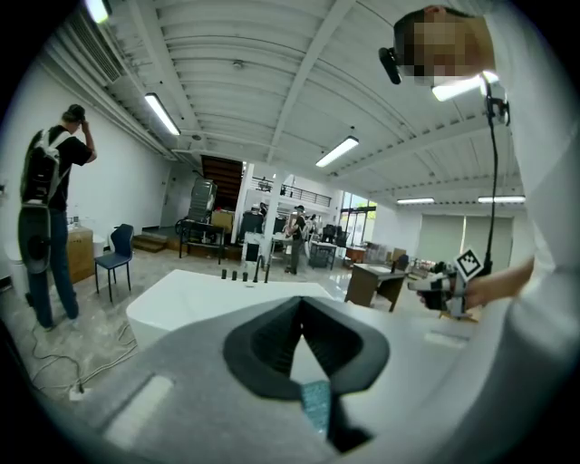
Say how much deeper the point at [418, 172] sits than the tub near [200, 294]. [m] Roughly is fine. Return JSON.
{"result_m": 1.7}
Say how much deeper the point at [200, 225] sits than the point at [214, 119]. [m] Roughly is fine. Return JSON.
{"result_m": 0.7}
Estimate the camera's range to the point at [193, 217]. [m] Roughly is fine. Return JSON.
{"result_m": 3.2}
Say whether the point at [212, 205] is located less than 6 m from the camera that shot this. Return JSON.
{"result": true}
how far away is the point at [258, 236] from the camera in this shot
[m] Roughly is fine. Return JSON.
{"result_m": 3.2}
